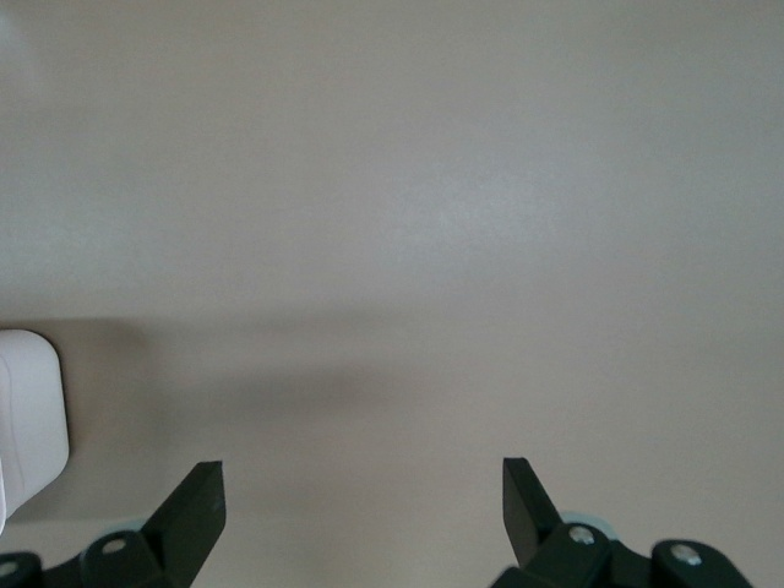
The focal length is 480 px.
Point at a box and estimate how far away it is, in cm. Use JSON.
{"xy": [26, 418], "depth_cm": 50.2}
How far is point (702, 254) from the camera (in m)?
0.56
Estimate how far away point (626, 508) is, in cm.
59.4
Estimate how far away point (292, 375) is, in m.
0.58
